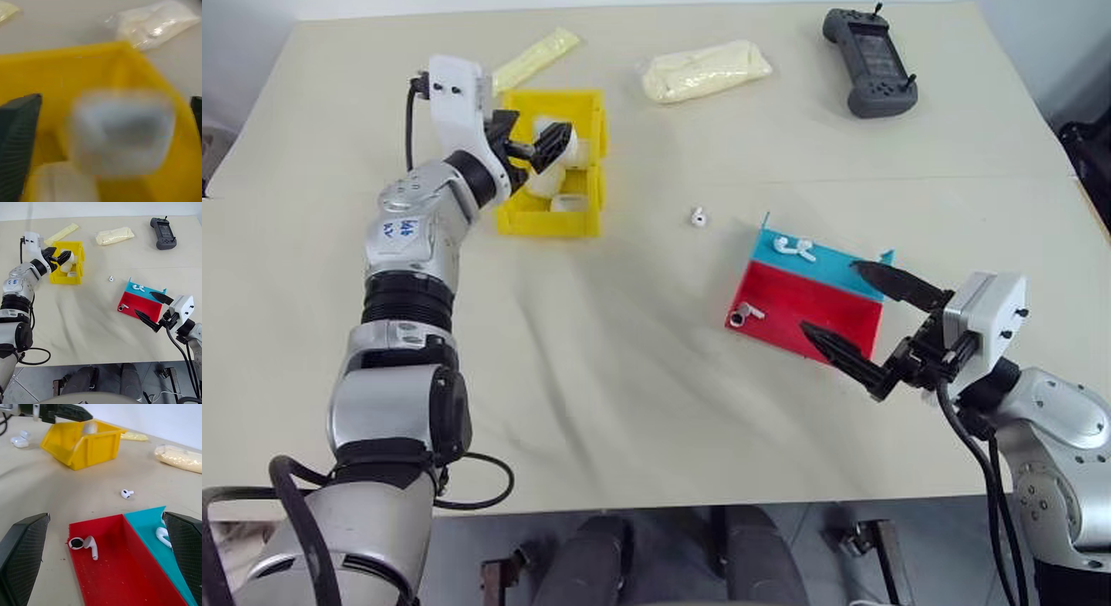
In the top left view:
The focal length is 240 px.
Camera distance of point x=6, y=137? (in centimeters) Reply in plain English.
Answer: From where the picture was taken, point x=6, y=137 is about 6.3 cm away.
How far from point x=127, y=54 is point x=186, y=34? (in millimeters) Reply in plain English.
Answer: Measured in 3D, the distance from point x=186, y=34 to point x=127, y=54 is 278 mm.
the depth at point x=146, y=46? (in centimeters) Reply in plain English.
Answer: Along the camera's viewing axis, point x=146, y=46 is 34.7 cm out.
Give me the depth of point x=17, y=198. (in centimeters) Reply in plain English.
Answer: From where the picture was taken, point x=17, y=198 is about 7.2 cm away.
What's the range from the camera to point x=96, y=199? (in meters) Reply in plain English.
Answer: Looking through the camera, point x=96, y=199 is about 0.159 m away.
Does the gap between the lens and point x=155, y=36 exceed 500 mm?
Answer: No
